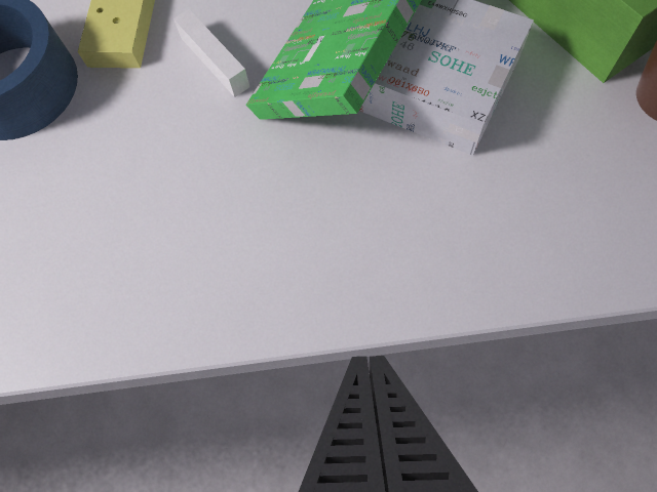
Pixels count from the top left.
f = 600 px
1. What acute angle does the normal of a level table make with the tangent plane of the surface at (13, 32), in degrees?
0°.
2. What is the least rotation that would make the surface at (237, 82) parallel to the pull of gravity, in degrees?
0°.
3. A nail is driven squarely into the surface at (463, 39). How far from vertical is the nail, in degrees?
0°.
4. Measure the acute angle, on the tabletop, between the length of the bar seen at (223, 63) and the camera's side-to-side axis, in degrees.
51°.
